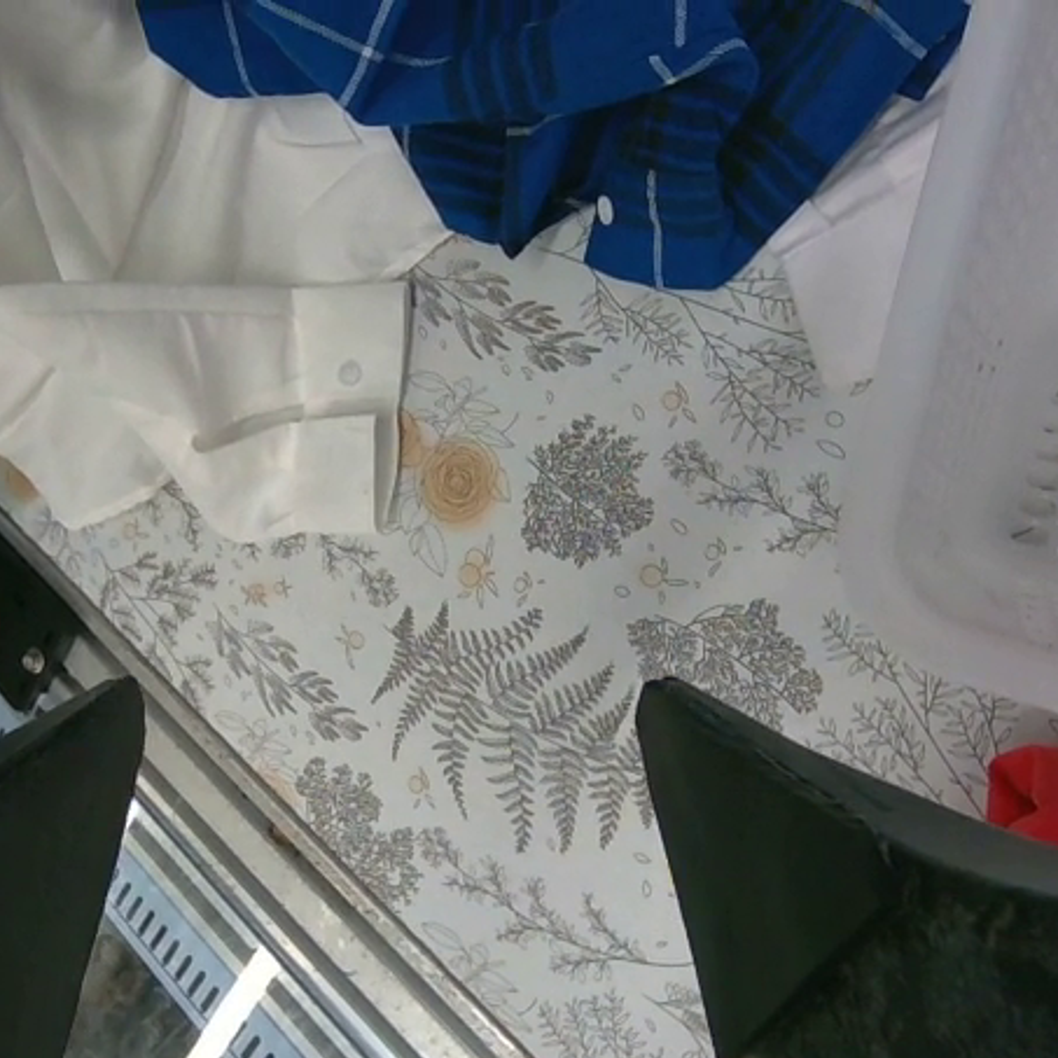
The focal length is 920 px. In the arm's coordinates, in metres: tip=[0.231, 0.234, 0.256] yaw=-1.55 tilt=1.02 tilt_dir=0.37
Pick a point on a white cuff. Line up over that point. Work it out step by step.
White cuff: at (349, 339)
Where the gripper would land: (697, 649)
Error right in the picture ≈ -0.156 m
Error up in the picture ≈ 0.146 m
Picture right, in the arm's axes = (cos(yaw), sin(yaw)) = (cos(-1.55), sin(-1.55)) = (0.021, -1.000)
Picture up, in the arm's axes = (-sin(yaw), cos(yaw)) = (1.000, 0.021)
Move = error right × picture right + error up × picture up = -0.156 × (0.021, -1.000) + 0.146 × (1.000, 0.021) = (0.143, 0.159) m
Target = tip + move = (0.231, 0.234) + (0.143, 0.159) = (0.374, 0.393) m
Distance to move = √(0.143² + 0.159²) = 0.214 m
Lined up before the move (within 0.02 m)? 0.214 ≥ 0.02, so no
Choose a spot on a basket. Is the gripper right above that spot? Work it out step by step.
Basket: at (1019, 351)
Where the gripper would land: (697, 649)
Error right in the picture ≈ 0.112 m
Error up in the picture ≈ 0.104 m
Picture right, in the arm's axes = (cos(yaw), sin(yaw)) = (cos(-1.55), sin(-1.55)) = (0.021, -1.000)
Picture up, in the arm's axes = (-sin(yaw), cos(yaw)) = (1.000, 0.021)
Move = error right × picture right + error up × picture up = 0.112 × (0.021, -1.000) + 0.104 × (1.000, 0.021) = (0.106, -0.110) m
Target = tip + move = (0.231, 0.234) + (0.106, -0.110) = (0.337, 0.124) m
Distance to move = √(0.106² + (-0.110)²) = 0.153 m
Lined up (within 0.02 m)? 0.153 ≥ 0.02, so no
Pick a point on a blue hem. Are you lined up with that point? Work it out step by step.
Blue hem: at (575, 117)
Where the gripper would land: (697, 649)
Error right in the picture ≈ -0.031 m
Error up in the picture ≈ 0.205 m
Picture right, in the arm's axes = (cos(yaw), sin(yaw)) = (cos(-1.55), sin(-1.55)) = (0.021, -1.000)
Picture up, in the arm's axes = (-sin(yaw), cos(yaw)) = (1.000, 0.021)
Move = error right × picture right + error up × picture up = -0.031 × (0.021, -1.000) + 0.205 × (1.000, 0.021) = (0.204, 0.035) m
Target = tip + move = (0.231, 0.234) + (0.204, 0.035) = (0.435, 0.269) m
Distance to move = √(0.204² + 0.035²) = 0.207 m
Lined up (within 0.02 m)? 0.207 ≥ 0.02, so no
